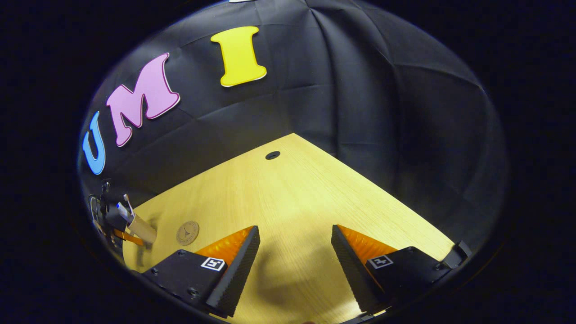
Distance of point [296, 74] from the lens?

about 463 millimeters

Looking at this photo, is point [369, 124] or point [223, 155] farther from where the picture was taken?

point [223, 155]

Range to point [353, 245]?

about 94 millimeters

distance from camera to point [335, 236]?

about 127 millimeters

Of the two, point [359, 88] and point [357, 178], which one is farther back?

point [359, 88]

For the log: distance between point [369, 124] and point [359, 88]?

about 156 millimeters

